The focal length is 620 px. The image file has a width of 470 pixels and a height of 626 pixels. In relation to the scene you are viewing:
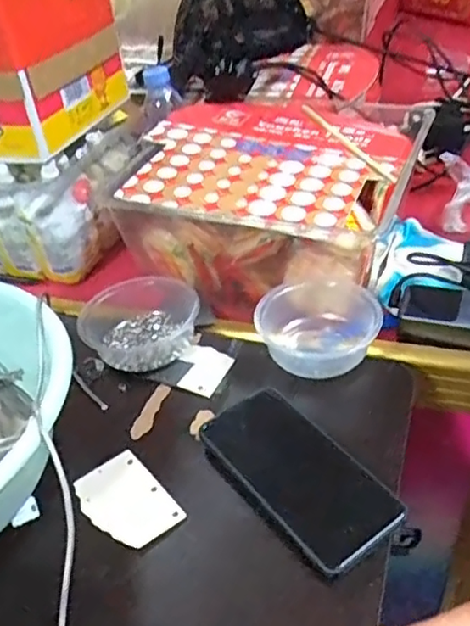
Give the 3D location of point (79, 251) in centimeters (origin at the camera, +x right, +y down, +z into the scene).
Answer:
(-18.7, -7.3, 76.2)

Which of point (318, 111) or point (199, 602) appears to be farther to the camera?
point (318, 111)

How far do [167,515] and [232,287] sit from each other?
0.301m

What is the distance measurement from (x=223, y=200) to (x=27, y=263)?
287 mm

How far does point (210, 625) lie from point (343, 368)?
24.0 centimetres

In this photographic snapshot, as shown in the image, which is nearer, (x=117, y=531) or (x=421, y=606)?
(x=117, y=531)

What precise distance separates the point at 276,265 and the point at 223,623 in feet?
1.213

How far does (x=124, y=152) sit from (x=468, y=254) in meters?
0.442

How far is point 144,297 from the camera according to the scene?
708 millimetres

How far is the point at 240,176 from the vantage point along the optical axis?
2.141ft

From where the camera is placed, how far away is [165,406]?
0.547m

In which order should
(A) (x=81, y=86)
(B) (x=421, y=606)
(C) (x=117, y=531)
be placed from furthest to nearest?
(B) (x=421, y=606)
(A) (x=81, y=86)
(C) (x=117, y=531)

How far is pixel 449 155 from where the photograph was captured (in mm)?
838

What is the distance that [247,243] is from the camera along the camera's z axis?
621mm

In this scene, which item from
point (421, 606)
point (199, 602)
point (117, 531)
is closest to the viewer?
point (199, 602)

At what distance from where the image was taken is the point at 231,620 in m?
0.389

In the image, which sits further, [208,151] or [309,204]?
[208,151]

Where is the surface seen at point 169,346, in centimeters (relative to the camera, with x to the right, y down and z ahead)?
(-6.2, 3.2, 58.4)

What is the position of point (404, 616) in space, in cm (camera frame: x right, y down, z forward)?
(23.6, 42.4, 83.4)

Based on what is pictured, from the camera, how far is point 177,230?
67.0 cm

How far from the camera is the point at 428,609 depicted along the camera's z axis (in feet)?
2.723

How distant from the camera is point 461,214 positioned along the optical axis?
2.574 feet

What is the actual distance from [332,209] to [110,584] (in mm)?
385
